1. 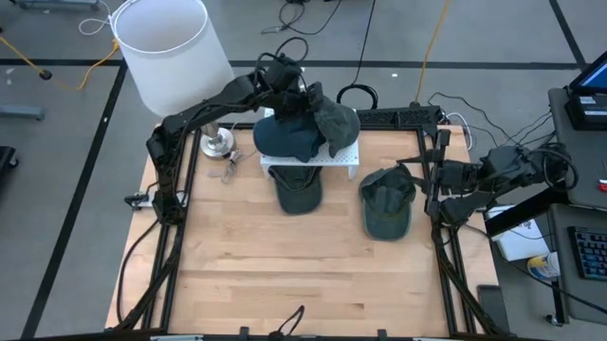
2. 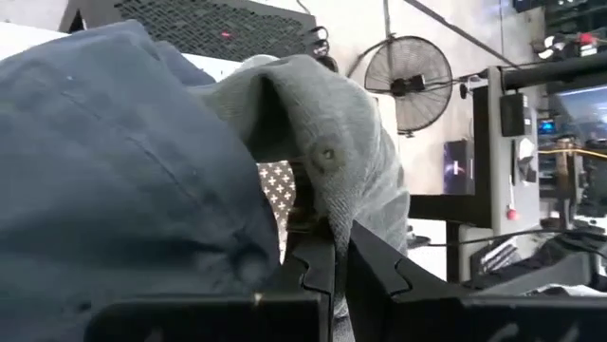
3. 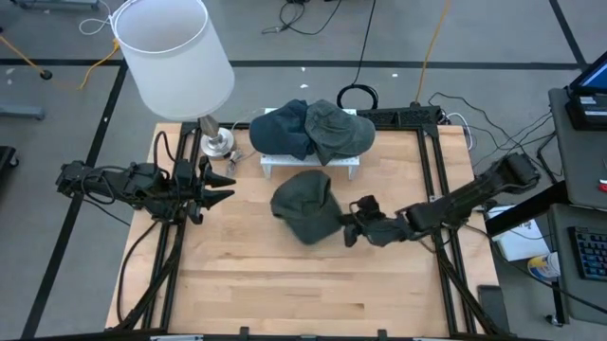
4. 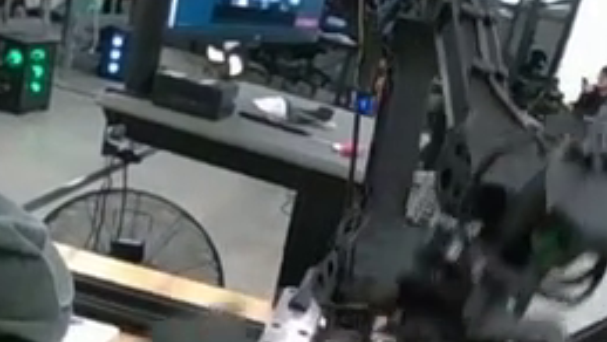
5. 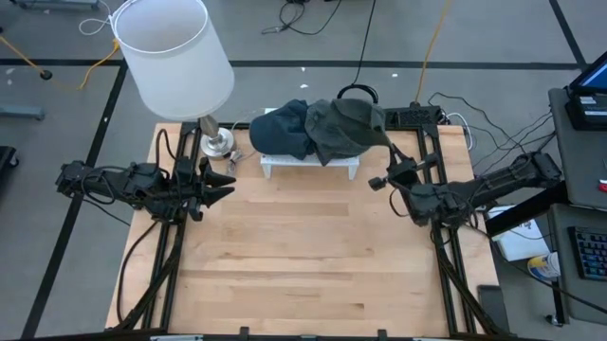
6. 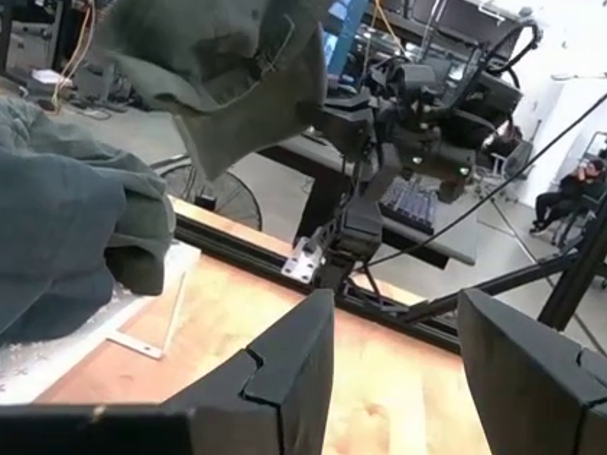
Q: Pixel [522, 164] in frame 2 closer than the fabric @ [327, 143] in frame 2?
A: Nope
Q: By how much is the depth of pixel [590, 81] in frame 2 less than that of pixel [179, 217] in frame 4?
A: 1.519 meters
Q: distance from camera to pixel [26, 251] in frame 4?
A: ~0.359 meters
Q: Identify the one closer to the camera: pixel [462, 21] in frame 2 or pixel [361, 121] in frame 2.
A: Pixel [361, 121] in frame 2
